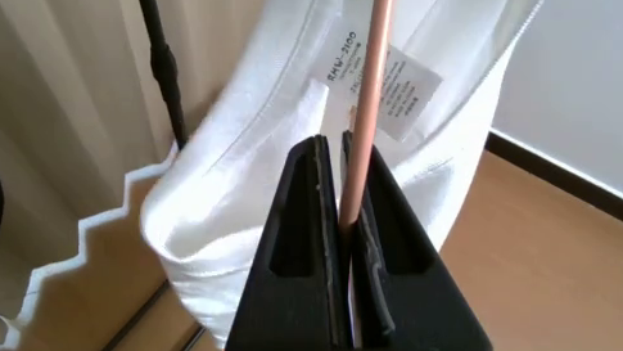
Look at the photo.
[request] I'd like to know how much farther the point at <537, 198> is than the point at <608, 62> from where the camera is. (Unit: m) Reply in plain English.
[reply] The point at <537, 198> is more remote from the camera than the point at <608, 62> by 0.29 m.
[request] Are the camera and the point at <583, 188> less than 2 m apart? Yes or no?
[reply] yes
[request] How far does the camera sit from the point at <158, 306>? (Unit: m) Reply in plain English.
[reply] From the look of it, the point at <158, 306> is 1.14 m from the camera.
[request] Distance of the point at <474, 211> from the lens? (Unit: m) Reply in plain English.
[reply] The estimated depth of the point at <474, 211> from the camera is 1.35 m.
[request] camera to the point at <501, 220> distance pls
(Unit: m) Reply in plain English.
[reply] The scene depth at the point at <501, 220> is 1.33 m.
[request] What's the camera's distance to the point at <515, 148>? (Unit: m) Reply in plain English.
[reply] The distance from the camera to the point at <515, 148> comes out to 1.41 m.
